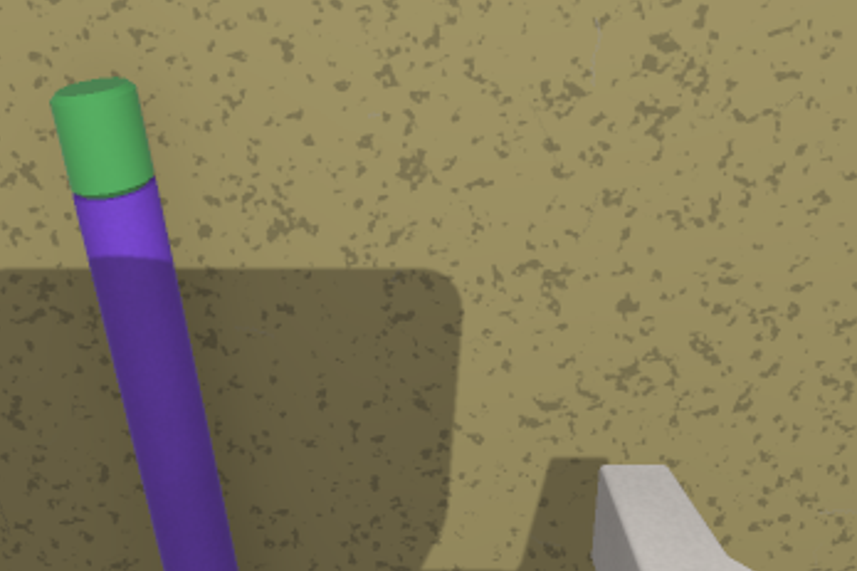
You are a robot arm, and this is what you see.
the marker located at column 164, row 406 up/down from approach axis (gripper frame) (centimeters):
1.1 up
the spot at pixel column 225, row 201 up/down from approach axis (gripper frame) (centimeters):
3.9 up
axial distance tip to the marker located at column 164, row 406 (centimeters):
0.9
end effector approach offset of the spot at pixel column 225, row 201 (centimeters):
2.0
